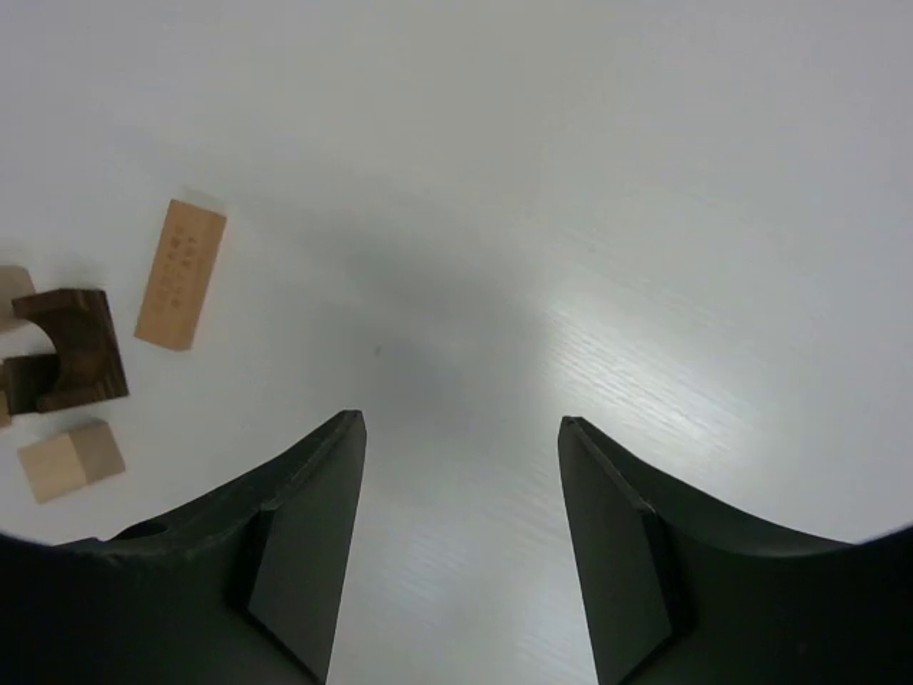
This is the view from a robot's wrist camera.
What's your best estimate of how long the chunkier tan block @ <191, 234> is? Best guess, 7.4 cm.
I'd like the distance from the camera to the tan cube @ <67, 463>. Close to 27.9 cm.
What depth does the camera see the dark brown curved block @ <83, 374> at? About 29.2 cm from the camera.
